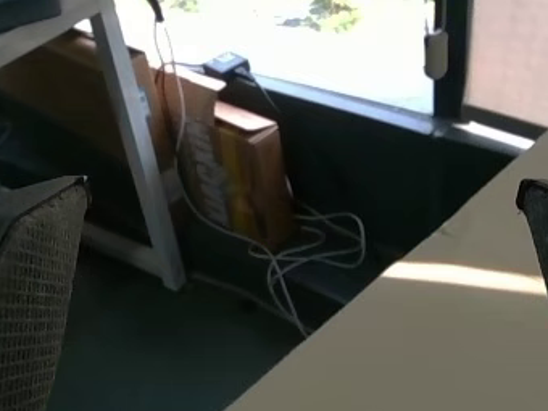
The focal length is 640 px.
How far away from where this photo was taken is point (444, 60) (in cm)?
103.5

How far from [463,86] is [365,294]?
78.1 centimetres

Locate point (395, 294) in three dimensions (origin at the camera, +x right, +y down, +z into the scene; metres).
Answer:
(0.065, 0.047, 0.350)

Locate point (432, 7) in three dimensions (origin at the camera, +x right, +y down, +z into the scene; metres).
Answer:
(0.262, -0.329, 1.035)

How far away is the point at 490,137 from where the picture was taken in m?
1.045

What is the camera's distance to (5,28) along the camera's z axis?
936 millimetres

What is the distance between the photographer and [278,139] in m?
1.330

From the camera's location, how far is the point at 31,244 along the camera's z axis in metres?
0.079

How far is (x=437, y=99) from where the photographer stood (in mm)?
1088

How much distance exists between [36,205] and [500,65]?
39.62 inches

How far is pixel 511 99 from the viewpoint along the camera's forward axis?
1003 millimetres

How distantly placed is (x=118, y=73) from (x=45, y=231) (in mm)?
1203

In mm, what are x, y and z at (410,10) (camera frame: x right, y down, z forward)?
(239, -343, 1098)

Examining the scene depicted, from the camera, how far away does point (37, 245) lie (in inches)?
3.19

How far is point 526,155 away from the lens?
44.9cm
